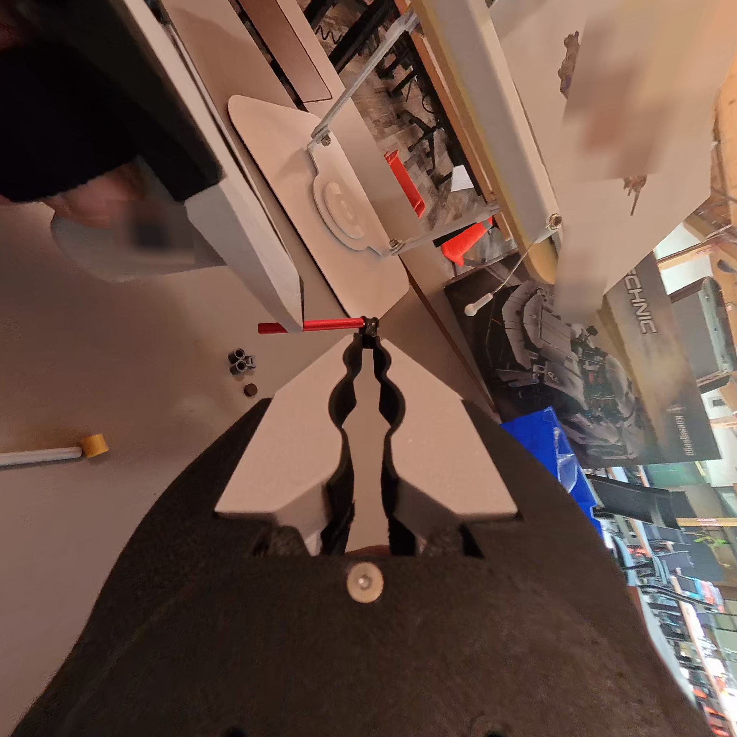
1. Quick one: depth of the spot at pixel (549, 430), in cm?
39.0 centimeters
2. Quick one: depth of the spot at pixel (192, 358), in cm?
17.5 centimeters
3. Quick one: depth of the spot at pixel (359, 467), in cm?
25.2 centimeters
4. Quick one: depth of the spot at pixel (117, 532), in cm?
13.1 centimeters
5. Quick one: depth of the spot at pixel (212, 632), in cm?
4.4 centimeters
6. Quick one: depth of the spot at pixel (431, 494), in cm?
6.7 centimeters
